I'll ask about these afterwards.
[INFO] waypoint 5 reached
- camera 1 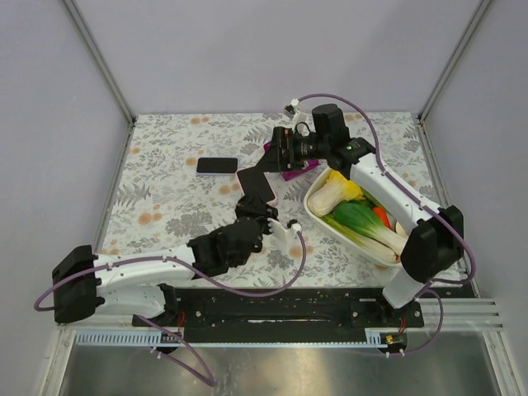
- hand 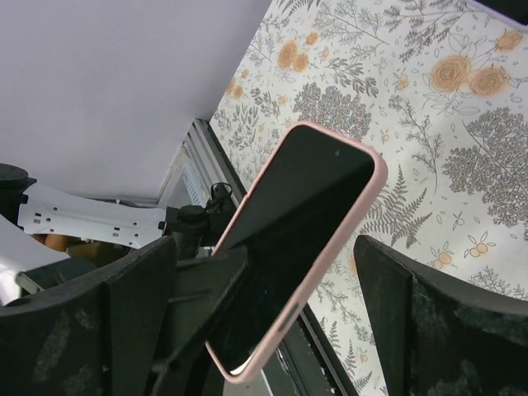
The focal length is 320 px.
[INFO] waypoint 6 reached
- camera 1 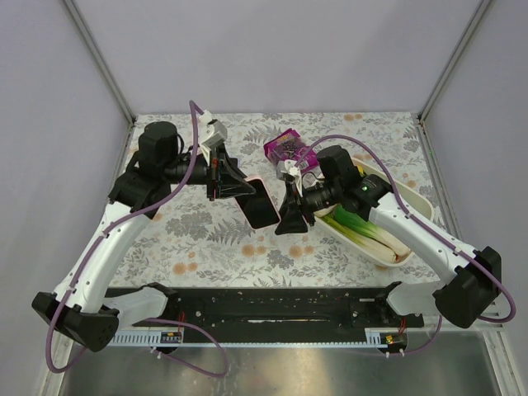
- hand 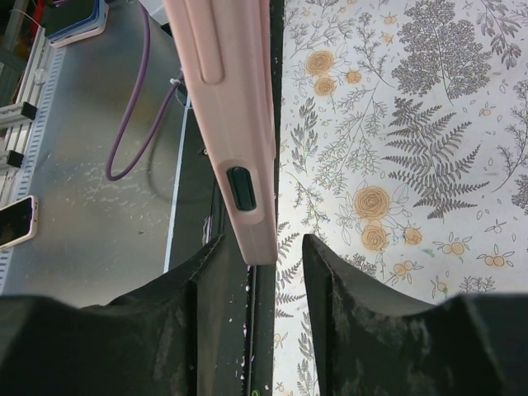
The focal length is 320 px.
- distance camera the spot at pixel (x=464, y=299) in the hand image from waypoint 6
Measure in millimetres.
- About 34 mm.
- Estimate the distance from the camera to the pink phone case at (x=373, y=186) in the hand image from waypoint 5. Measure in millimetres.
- About 158 mm.
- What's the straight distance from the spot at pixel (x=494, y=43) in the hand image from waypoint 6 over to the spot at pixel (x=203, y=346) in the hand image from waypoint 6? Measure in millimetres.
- About 458 mm.
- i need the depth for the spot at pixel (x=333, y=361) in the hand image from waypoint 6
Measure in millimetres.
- About 74 mm.
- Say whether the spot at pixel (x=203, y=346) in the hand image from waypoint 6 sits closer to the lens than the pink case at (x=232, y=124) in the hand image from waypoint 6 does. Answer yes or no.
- No.
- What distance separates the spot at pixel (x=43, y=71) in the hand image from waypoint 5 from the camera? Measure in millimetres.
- About 570 mm.
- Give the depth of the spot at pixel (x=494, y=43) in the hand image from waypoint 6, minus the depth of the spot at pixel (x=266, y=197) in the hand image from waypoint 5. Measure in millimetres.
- 171 mm.
